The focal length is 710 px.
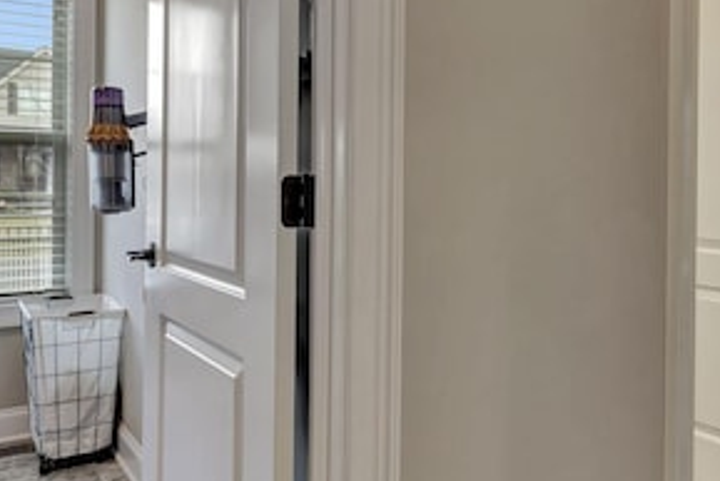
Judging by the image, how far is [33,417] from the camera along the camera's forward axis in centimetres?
316

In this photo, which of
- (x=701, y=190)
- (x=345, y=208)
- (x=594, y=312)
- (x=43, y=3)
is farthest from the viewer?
(x=43, y=3)

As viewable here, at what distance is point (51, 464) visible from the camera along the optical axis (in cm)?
310

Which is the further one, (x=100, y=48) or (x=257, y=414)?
(x=100, y=48)

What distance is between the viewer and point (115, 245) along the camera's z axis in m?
3.30

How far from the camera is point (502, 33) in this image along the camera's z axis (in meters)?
1.28

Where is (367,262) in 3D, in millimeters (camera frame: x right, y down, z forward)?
(19, 33, 1174)

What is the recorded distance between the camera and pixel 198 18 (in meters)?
1.63

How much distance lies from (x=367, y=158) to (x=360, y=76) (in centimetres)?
13

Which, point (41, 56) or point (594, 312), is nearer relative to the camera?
point (594, 312)

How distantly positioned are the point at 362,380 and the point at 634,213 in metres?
0.71

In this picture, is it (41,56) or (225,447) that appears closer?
(225,447)

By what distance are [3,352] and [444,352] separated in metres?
2.79

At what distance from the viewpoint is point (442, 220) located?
1.25 meters

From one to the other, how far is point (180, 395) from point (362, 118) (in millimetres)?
925

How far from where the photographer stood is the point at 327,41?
3.85 feet

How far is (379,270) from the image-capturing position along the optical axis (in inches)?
46.4

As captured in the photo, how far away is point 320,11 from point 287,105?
169 mm

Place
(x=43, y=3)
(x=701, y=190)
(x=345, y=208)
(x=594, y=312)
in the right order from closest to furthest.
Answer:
(x=345, y=208)
(x=594, y=312)
(x=701, y=190)
(x=43, y=3)

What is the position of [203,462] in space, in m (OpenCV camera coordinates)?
(-0.32, 0.47, 1.63)

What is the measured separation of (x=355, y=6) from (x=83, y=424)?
2.55m

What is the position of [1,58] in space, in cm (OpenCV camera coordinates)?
(-157, -82, 336)

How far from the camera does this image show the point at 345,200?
1.16m
